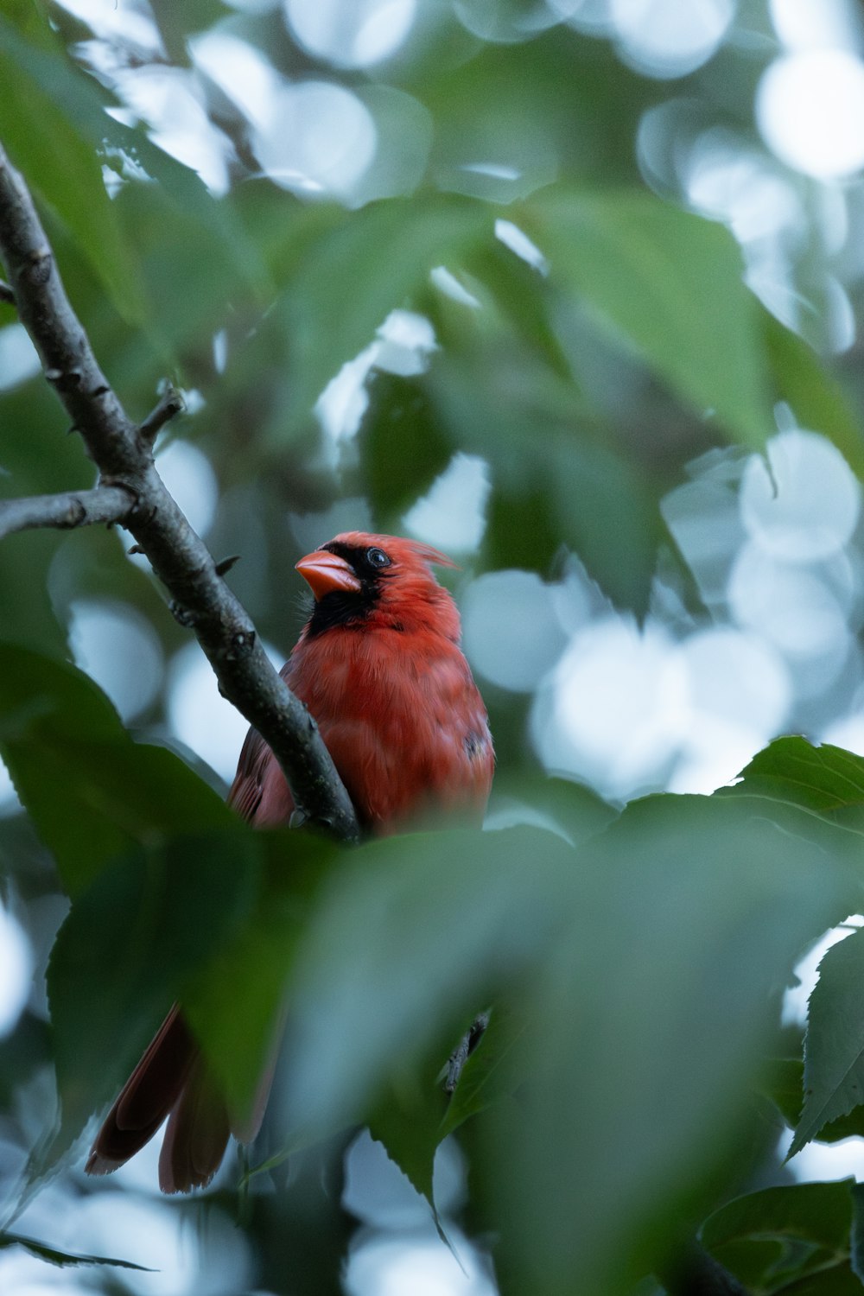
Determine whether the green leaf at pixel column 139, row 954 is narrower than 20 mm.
no
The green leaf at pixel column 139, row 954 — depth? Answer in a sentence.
As far as I can tell, the green leaf at pixel column 139, row 954 is 540 mm from the camera.
